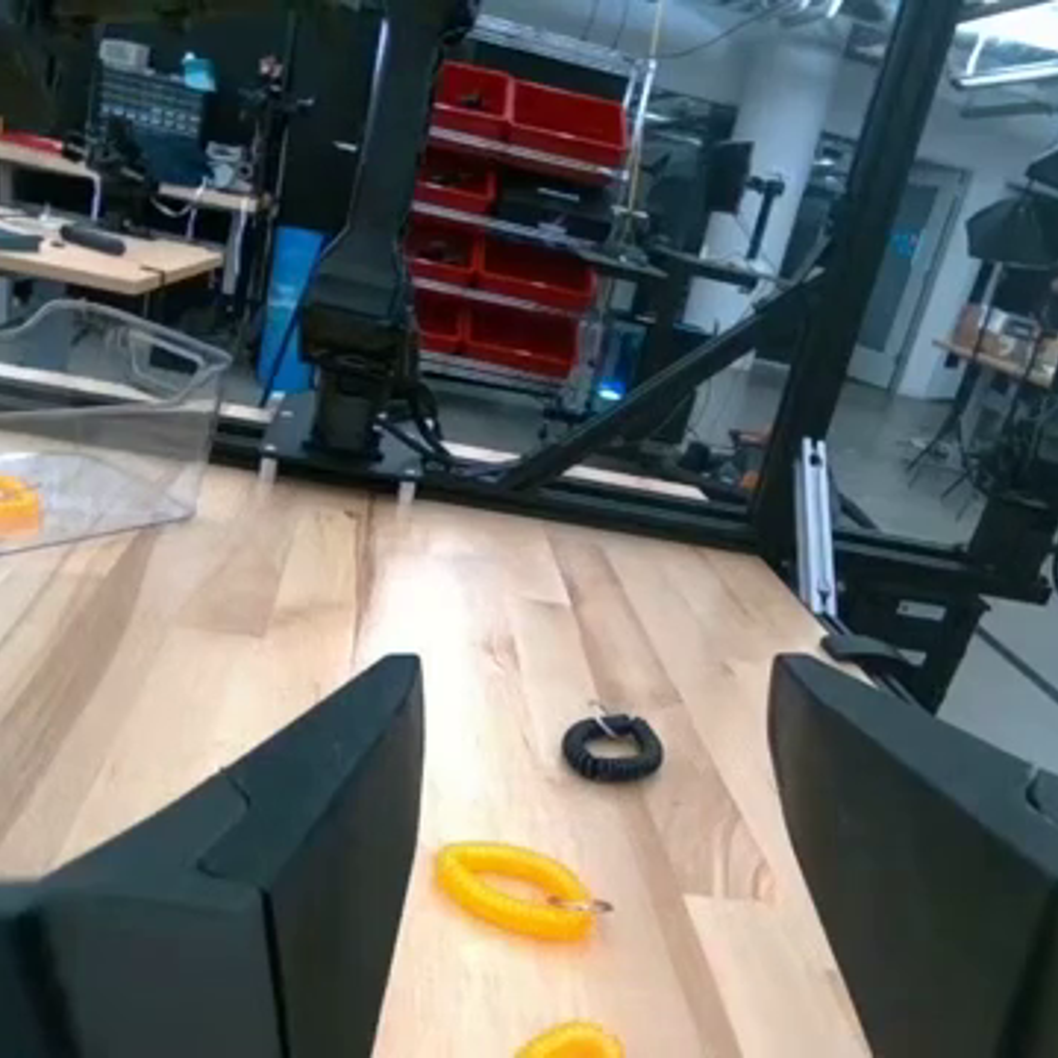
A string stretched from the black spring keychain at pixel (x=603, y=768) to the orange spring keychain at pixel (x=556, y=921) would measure 109 mm.
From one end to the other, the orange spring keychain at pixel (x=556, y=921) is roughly 63 mm.
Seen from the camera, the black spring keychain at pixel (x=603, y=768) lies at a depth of 446 mm.
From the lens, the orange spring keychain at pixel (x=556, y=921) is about 345 mm away.
